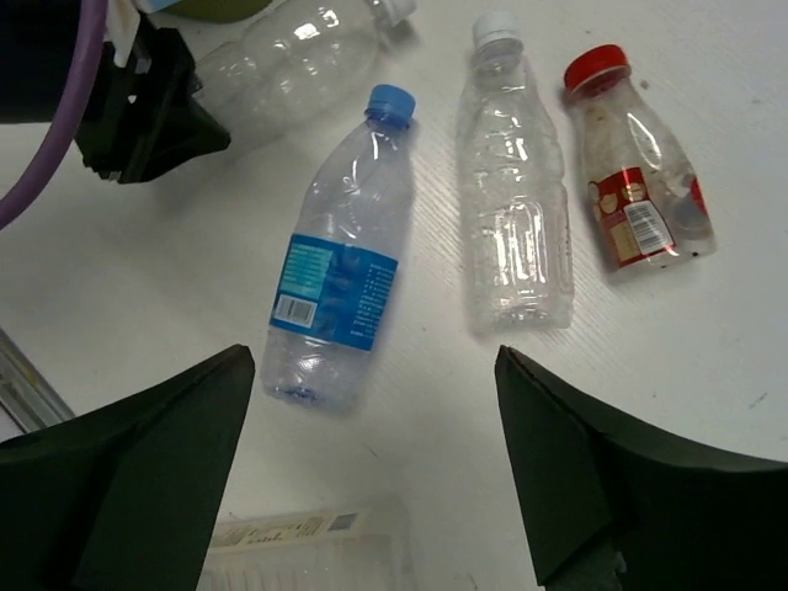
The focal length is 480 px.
### If you faced the camera, which of your ears, right or left, would be nearer to the small red-capped bottle located at (x=644, y=187)?
A: right
B: left
B

### Using top-left origin pixel coordinates, which of the red cap located at (x=606, y=58) or the small red-capped bottle located at (x=644, y=187) has the maximum vertical coordinate?
A: the small red-capped bottle
B: the red cap
A

